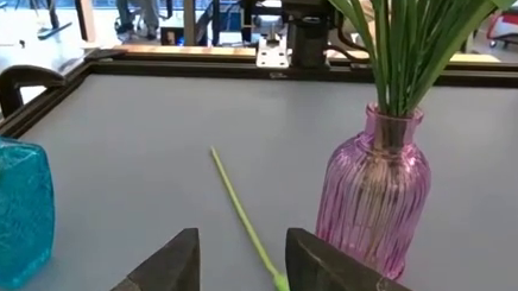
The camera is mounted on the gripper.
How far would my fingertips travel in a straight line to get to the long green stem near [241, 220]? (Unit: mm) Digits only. 229
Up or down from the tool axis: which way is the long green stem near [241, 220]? down
